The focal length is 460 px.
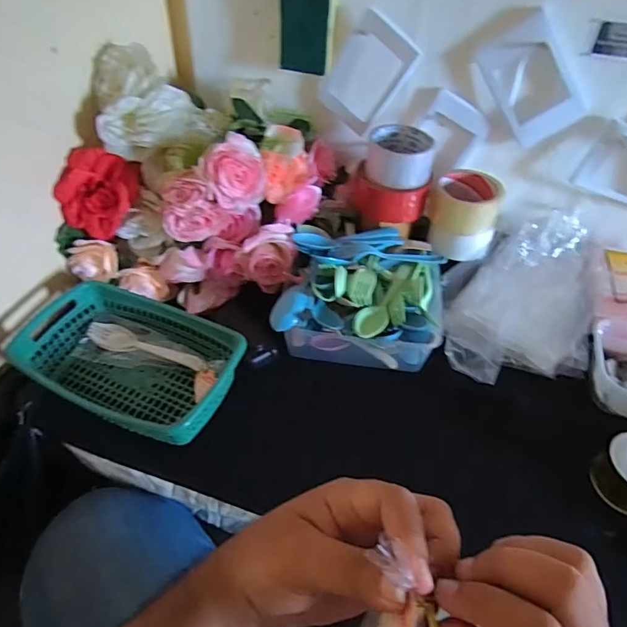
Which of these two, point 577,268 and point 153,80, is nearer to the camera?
point 153,80

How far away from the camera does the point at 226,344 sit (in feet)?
1.816

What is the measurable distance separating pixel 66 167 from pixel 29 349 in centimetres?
22.8

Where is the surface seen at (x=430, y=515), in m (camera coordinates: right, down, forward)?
(0.059, 0.102, 0.235)

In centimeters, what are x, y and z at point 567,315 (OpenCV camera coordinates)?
(33.8, 0.3, 61.3)

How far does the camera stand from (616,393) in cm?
54.4

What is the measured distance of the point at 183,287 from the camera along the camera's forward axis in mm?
645

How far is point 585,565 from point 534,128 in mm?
572

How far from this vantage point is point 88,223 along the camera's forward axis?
2.001 ft

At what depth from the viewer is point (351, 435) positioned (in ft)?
1.851

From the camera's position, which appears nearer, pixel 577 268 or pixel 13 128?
pixel 13 128

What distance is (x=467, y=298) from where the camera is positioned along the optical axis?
0.654m

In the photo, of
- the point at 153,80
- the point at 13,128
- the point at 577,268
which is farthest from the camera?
the point at 577,268

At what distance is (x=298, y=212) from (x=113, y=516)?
1.416 feet

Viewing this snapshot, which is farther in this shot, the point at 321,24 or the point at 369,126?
the point at 369,126

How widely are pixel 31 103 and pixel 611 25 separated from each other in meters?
0.679

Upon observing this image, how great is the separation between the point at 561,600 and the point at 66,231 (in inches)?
25.17

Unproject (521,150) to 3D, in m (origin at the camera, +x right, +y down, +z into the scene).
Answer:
(0.288, -0.226, 0.633)

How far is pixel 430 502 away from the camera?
24.0 centimetres

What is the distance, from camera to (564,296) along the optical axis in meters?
0.630

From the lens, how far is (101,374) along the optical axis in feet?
1.886

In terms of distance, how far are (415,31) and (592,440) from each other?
55.2 centimetres

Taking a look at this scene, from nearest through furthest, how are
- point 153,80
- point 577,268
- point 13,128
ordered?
point 13,128 < point 153,80 < point 577,268
